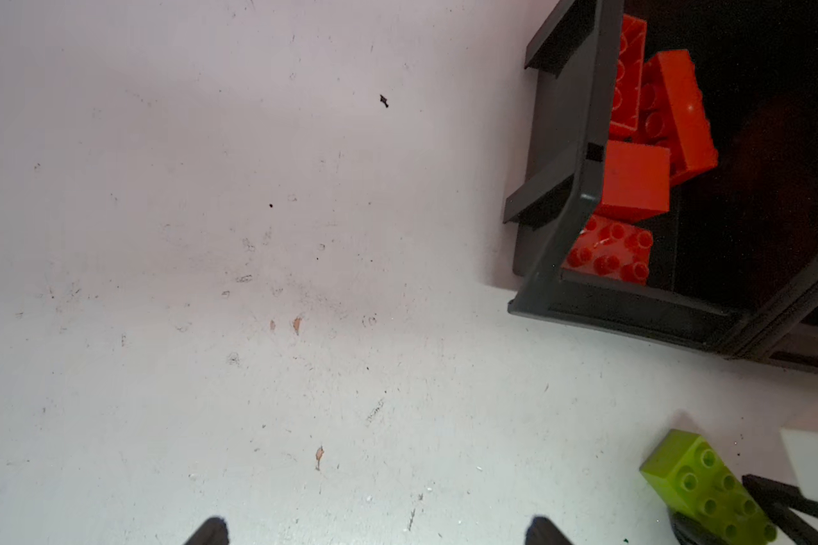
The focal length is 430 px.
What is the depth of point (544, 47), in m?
0.237
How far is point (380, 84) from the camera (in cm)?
24.7
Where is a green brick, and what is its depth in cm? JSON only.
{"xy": [687, 474], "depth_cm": 22.1}
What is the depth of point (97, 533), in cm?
20.2
